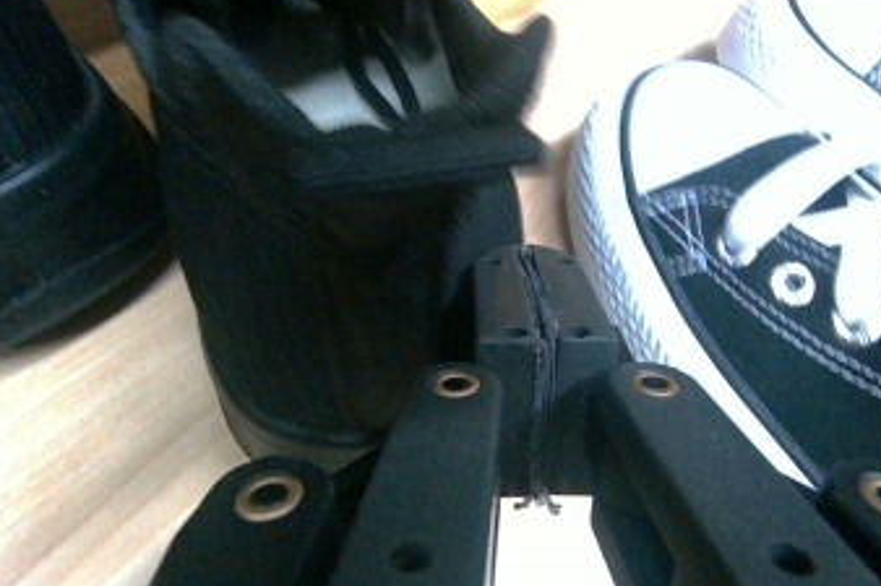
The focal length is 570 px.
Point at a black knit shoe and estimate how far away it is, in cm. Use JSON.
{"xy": [37, 191], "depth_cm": 12.1}
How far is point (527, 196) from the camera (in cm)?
19.9
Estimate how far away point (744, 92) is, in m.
0.173
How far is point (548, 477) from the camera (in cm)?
8.5
